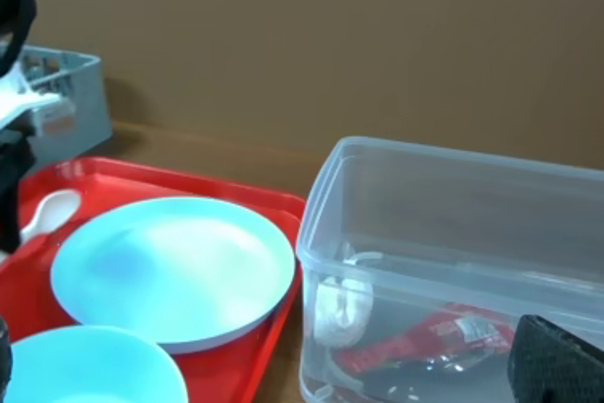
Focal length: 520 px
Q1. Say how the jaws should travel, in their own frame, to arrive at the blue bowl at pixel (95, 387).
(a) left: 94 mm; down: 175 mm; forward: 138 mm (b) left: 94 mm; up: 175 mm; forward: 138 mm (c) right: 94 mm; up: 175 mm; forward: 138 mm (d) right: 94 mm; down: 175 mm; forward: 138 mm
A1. a

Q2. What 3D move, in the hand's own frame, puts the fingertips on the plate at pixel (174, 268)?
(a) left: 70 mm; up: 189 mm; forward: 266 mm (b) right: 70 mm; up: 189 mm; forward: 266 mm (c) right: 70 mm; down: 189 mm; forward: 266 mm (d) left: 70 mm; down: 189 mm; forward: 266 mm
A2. d

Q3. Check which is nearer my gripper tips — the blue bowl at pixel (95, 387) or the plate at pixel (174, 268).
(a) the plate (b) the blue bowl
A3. b

